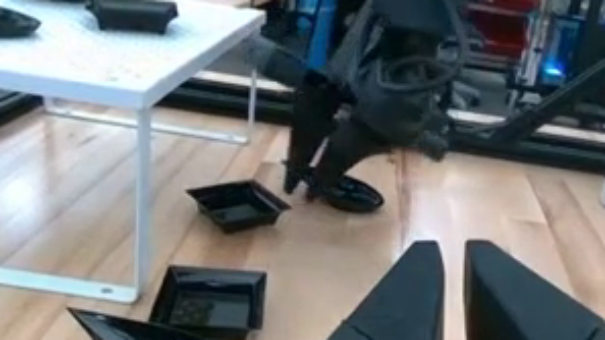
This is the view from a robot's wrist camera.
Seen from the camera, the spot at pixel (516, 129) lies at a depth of 74.2 centimeters.
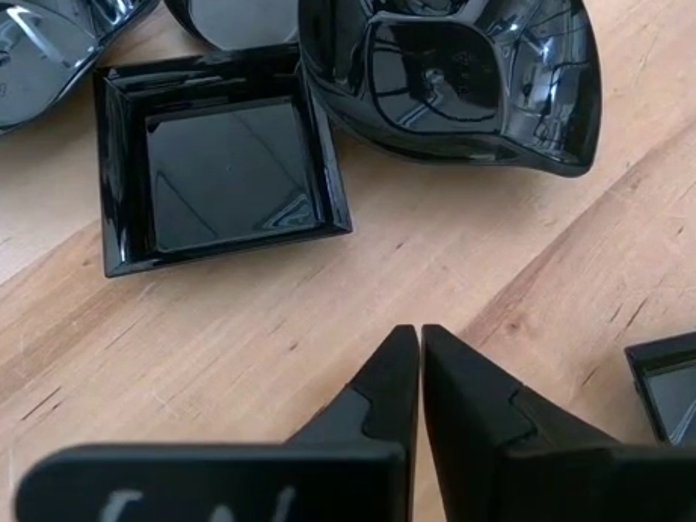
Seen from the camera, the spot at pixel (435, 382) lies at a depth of 8.8 centimeters.
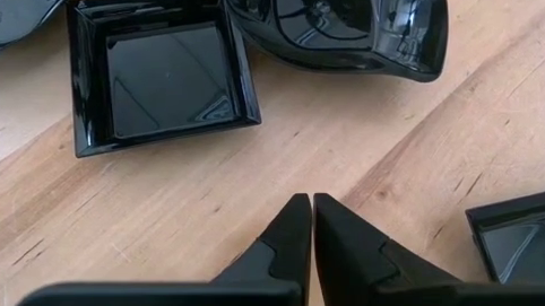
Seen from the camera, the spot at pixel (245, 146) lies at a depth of 14.2 centimeters.
